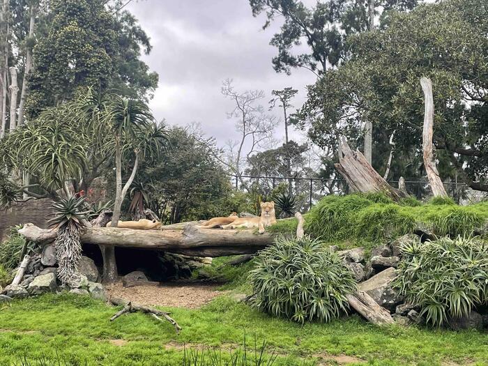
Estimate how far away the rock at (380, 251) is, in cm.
795.9
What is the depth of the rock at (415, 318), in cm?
616.4
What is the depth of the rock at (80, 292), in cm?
790.6
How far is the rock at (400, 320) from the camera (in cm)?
619.1
